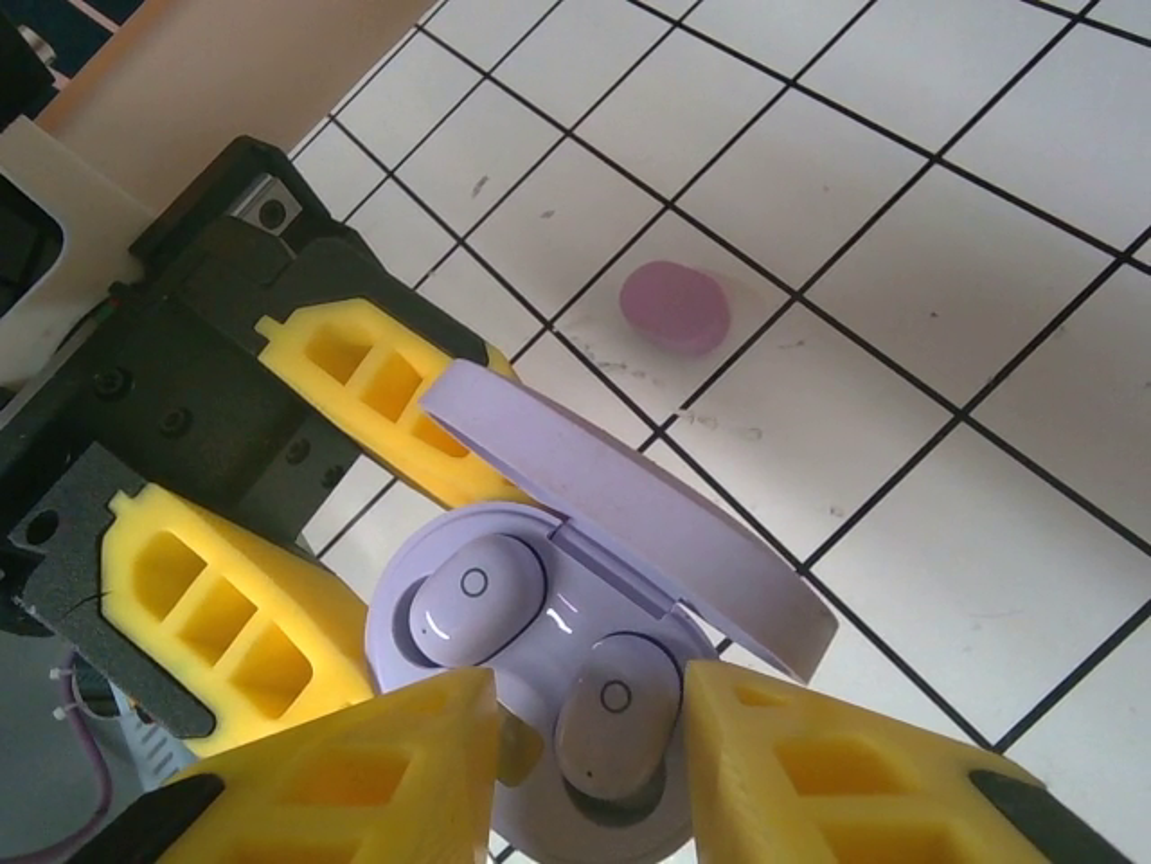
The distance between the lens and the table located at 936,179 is 36.0 cm.
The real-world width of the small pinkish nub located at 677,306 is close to 6.2 cm.
